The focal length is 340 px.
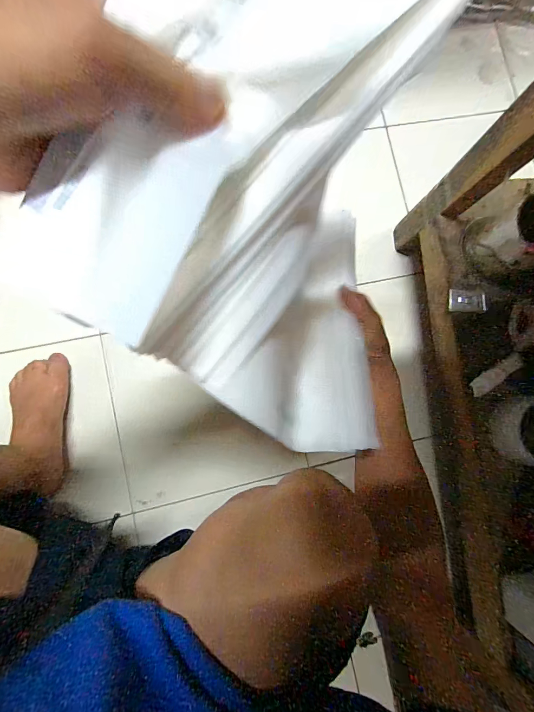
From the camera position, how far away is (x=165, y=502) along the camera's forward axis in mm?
560

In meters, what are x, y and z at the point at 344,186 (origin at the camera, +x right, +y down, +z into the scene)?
(0.161, -0.352, 0.699)

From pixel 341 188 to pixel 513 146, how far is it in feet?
1.190

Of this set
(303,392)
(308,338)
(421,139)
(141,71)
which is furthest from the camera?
(421,139)

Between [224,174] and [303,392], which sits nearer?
[224,174]

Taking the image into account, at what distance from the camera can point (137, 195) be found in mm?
150

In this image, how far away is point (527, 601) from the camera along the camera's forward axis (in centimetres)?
43.6

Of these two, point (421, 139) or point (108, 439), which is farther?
point (421, 139)

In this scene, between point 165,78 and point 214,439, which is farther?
point 214,439

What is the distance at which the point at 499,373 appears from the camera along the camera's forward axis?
0.483 metres

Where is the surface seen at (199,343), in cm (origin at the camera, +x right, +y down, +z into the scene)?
(-3.9, -0.7, 19.4)

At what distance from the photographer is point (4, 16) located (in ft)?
0.317

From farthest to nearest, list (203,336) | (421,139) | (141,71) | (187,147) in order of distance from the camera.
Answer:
(421,139)
(203,336)
(187,147)
(141,71)

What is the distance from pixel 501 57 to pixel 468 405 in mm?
845

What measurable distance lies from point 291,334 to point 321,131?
0.615ft

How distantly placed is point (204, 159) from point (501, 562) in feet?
2.009

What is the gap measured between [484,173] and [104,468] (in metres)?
0.685

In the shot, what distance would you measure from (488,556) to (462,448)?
0.499 feet

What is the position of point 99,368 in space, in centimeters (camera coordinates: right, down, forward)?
(-27.6, 2.0, 55.6)

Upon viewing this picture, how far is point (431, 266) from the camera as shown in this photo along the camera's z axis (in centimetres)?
54.5

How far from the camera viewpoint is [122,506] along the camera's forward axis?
1.778ft

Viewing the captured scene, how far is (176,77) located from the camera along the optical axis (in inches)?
5.43

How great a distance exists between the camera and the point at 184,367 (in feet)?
0.642
